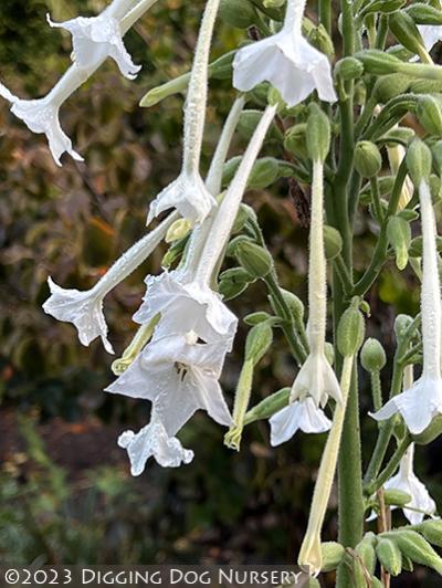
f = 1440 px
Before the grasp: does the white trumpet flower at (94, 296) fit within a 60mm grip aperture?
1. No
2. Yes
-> 2
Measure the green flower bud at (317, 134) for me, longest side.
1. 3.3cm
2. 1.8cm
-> 2
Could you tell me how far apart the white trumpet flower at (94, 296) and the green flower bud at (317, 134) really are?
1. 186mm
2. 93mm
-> 2
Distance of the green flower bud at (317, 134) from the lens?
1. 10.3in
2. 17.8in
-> 2
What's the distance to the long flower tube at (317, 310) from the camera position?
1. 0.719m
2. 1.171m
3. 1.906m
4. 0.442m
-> 4
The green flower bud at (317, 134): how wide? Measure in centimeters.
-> 0.7cm
